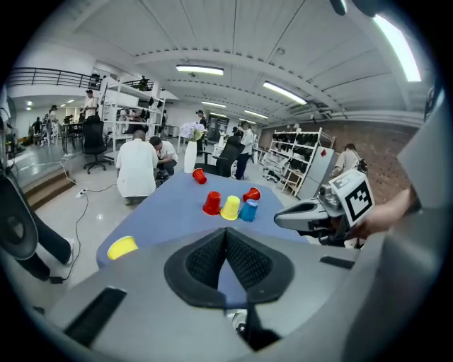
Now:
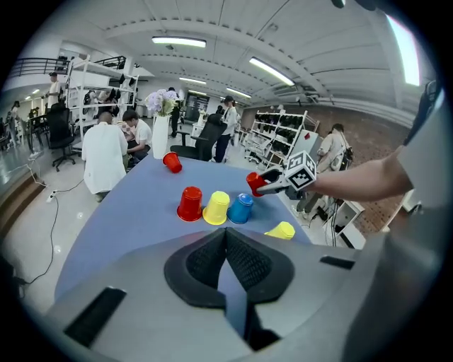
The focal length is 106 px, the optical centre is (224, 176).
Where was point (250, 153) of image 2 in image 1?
[269, 172]
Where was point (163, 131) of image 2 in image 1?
[193, 153]
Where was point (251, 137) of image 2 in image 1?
[269, 156]
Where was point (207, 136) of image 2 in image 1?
[226, 156]
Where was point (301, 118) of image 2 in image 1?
[316, 135]
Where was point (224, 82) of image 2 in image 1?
[242, 105]
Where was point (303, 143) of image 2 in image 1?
[320, 160]
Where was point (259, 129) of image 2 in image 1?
[277, 148]
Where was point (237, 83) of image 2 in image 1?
[254, 105]
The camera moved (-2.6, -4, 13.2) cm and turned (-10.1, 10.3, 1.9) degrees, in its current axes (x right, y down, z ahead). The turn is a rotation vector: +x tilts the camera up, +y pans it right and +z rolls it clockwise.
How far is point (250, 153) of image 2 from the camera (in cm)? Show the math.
Match in image 1: (269, 172)
Lens distortion: small
With the camera's turn undone = (269, 172) rotated by (10.1, -10.3, -1.9) degrees = (248, 153)
Shift in x = 248 − 250 = -2 px, too small to triangulate
Depth by eye ≈ 398.0 cm
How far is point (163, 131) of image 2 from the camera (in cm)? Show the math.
Match in image 1: (193, 153)
Lens distortion: too large to triangulate
Depth by eye ≈ 44.1 cm
